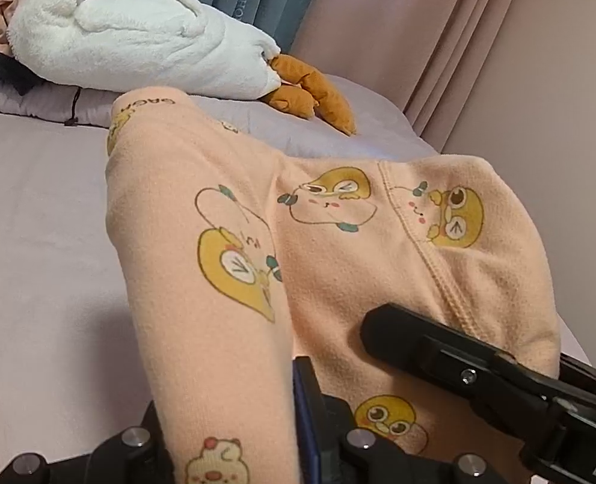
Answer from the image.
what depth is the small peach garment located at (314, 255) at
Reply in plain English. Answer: The small peach garment located at (314, 255) is at a depth of 4.9 inches.
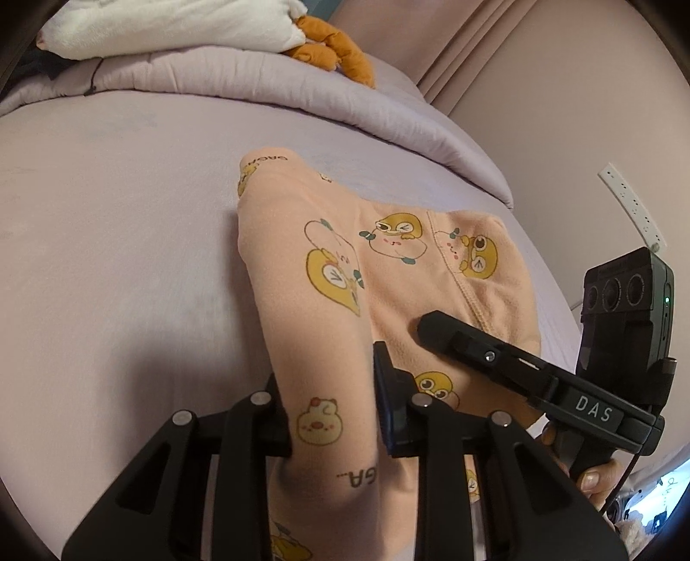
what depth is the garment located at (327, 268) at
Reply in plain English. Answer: The garment located at (327, 268) is at a depth of 3.9 inches.
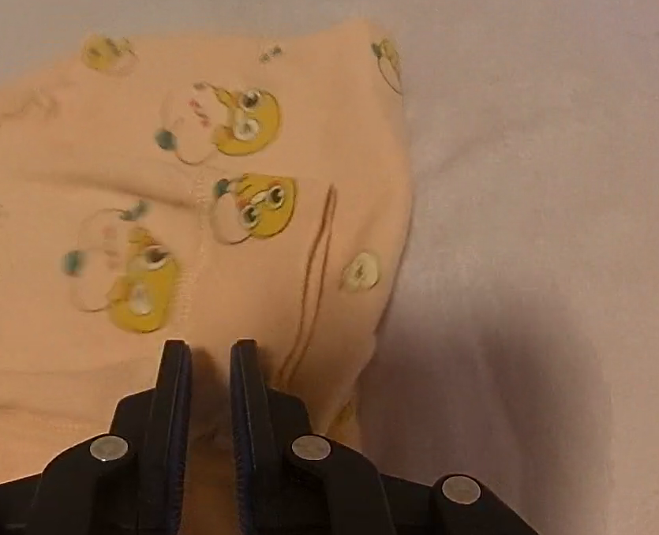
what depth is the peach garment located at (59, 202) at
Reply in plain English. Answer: The peach garment located at (59, 202) is at a depth of 6.0 inches.
